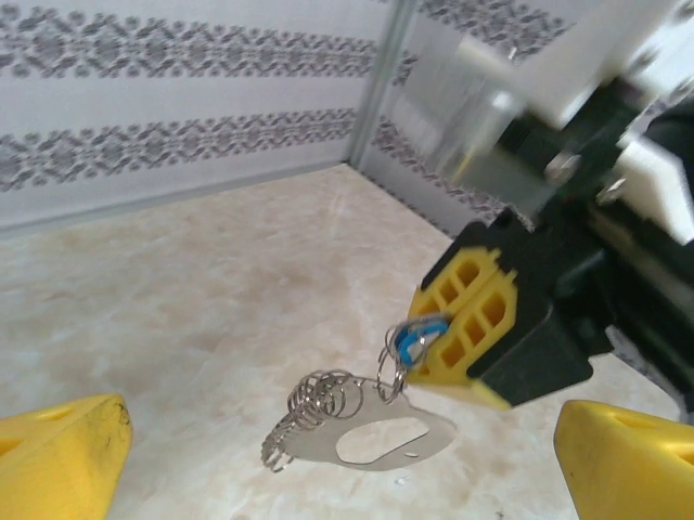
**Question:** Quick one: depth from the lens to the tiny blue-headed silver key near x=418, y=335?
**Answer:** 16.1 centimeters

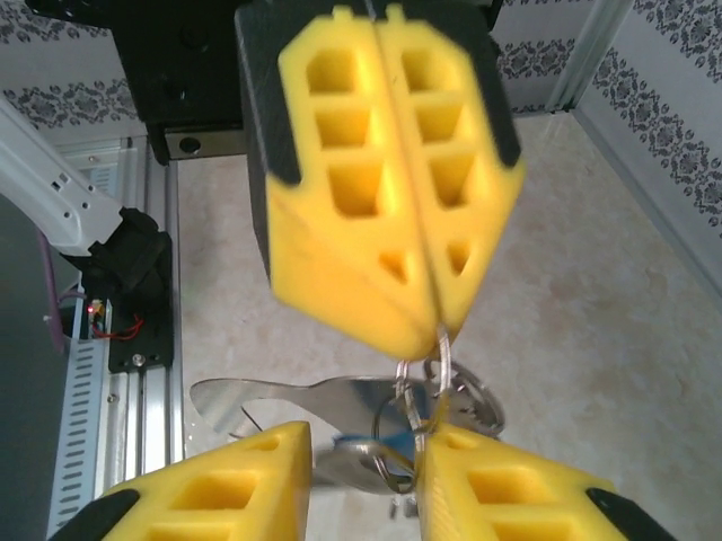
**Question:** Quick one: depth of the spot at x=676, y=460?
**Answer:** 49.2 centimeters

